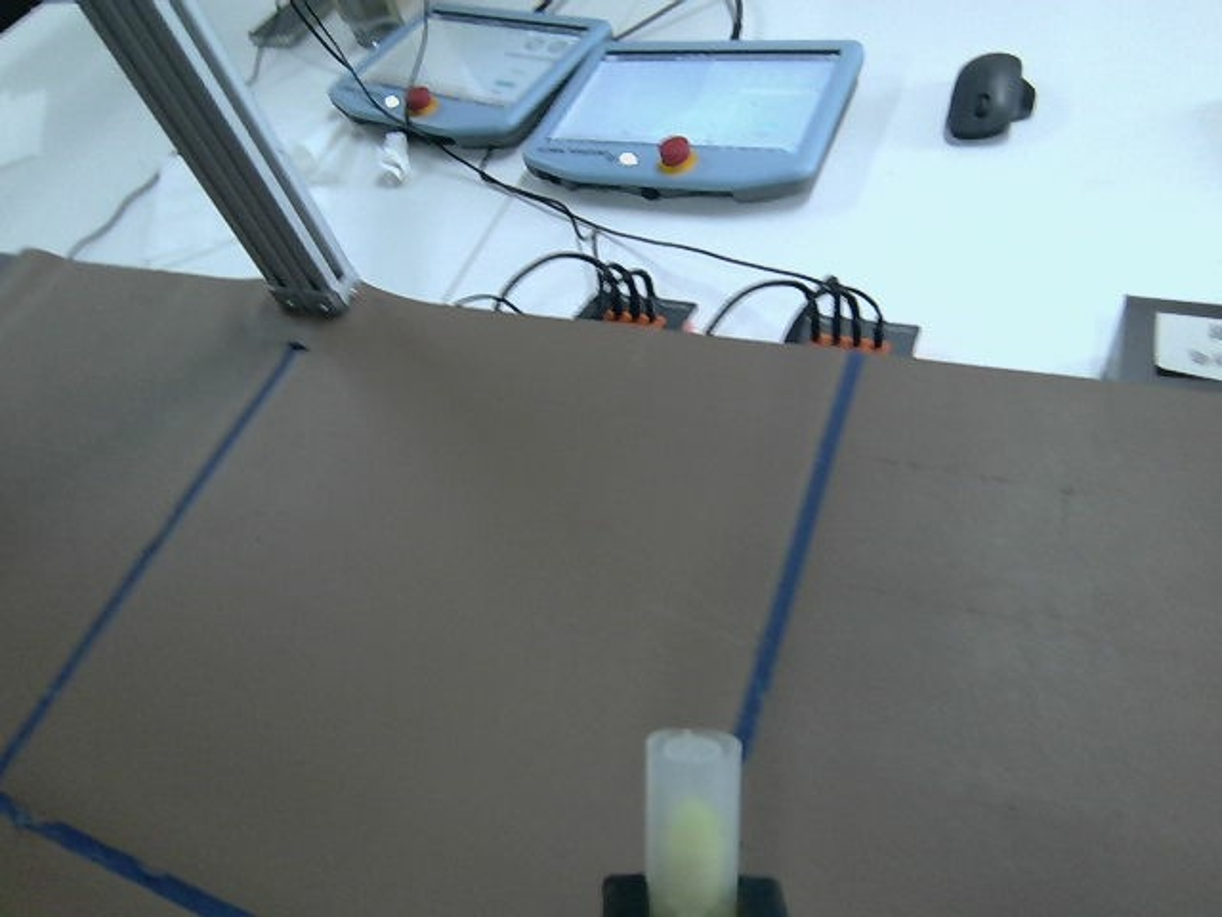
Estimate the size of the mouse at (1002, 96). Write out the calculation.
Real size ≈ 7.6 cm
Opposite edges: (951, 96), (1033, 96)
Size in the image = 1033 - 951 = 82 px
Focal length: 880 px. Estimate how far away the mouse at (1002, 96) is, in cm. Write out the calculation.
Distance from the camera = focal length * real size / size in the image = 880 * 7.6 / 82 = 81.6 cm
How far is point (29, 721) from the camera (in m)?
0.565
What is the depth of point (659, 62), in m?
1.018
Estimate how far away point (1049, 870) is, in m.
0.360
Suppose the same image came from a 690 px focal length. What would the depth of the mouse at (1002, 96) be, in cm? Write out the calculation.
Distance from the camera = focal length * real size / size in the image = 690 * 7.6 / 82 = 64.0 cm
